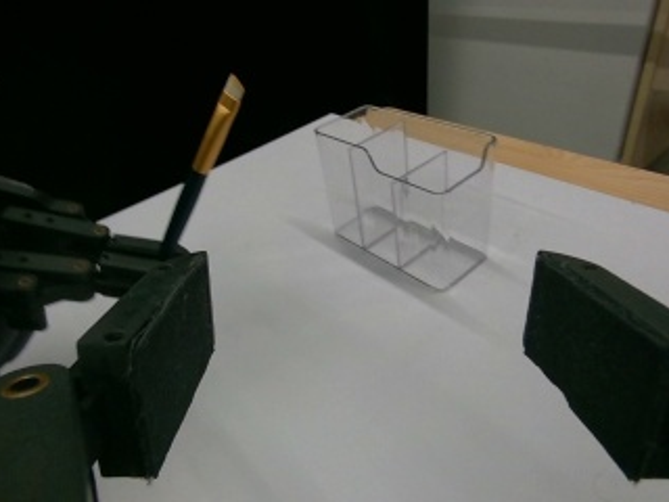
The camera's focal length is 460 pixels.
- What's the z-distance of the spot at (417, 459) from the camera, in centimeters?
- Maybe 24.0 centimeters.
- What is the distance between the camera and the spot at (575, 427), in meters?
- Its depth is about 0.241 meters.
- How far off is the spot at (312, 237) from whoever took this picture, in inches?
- Estimated at 16.5 inches.
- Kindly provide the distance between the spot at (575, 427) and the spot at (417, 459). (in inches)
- About 3.4 inches, straight-line.
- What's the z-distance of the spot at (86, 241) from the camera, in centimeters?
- Estimated at 21.8 centimeters.
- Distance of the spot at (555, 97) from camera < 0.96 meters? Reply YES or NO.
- NO
